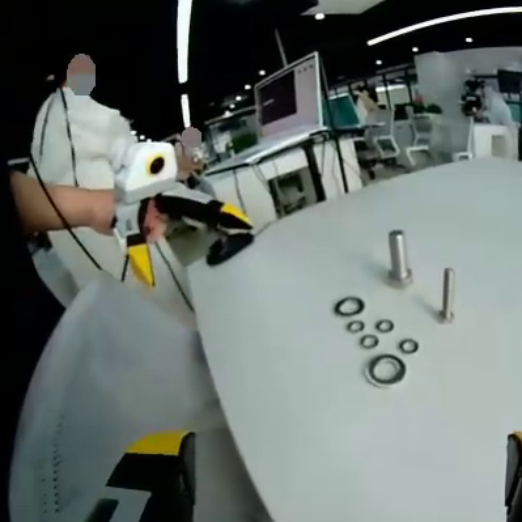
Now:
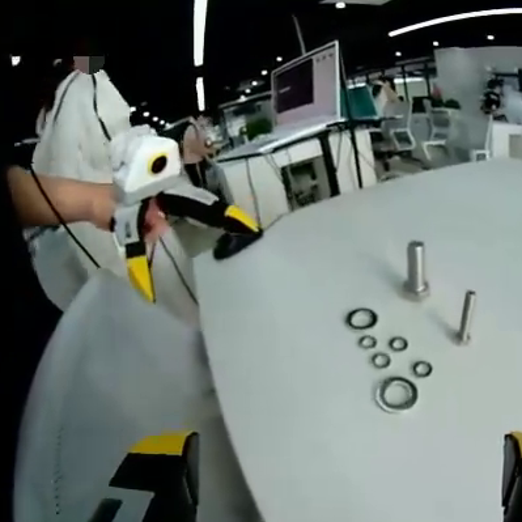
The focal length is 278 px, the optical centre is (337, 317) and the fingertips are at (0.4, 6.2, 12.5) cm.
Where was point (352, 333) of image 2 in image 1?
[341, 319]
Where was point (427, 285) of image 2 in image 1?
[410, 272]
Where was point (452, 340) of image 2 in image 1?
[436, 319]
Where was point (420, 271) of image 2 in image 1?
[402, 259]
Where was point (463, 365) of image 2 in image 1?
[448, 342]
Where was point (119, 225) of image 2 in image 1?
[121, 222]
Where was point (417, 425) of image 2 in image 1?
[407, 402]
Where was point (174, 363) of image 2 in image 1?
[172, 362]
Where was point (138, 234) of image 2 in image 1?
[138, 228]
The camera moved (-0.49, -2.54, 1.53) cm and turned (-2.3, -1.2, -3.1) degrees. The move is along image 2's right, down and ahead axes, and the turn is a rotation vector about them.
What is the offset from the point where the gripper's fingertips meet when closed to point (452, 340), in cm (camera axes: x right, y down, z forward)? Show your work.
Match in image 1: (436, 319)
Lens distortion: small
Corrected for the turn = (436, 319) rotated by (2.3, 1.2, 3.1) degrees = (443, 313)
Disparity in y = 313 - 340 = -27 px
Pixels from centre = 313 - 317 = -4 px
Depth = (focal length · move down - pixels from centre · move ahead) / disparity = (278 · (-2.54) - (-4) · 1.53) / (-27) = (-706.12 - (-6.12)) / (-27) = -700 / (-27) = 25.9 cm
Right of the camera ≈ 11.3 cm
Down from the camera ≈ 2.3 cm
Offset = (right, down, depth) - fingertips = (11.3, 2.3, 25.9) - (0.4, 6.2, 12.5) = (10.9, -3.9, 13.4) cm
Between the fingers? no
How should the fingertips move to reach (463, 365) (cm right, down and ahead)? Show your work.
Match in image 1: (448, 342)
Lens distortion: too large to triangulate
Estimated depth ≈ 23.4 cm
Right of the camera ≈ 11.5 cm
Down from the camera ≈ 4.4 cm
Offset = (right, down, depth) - fingertips = (11.5, 4.4, 23.4) - (0.4, 6.2, 12.5) = (11.1, -1.8, 10.9) cm
Between the fingers? no
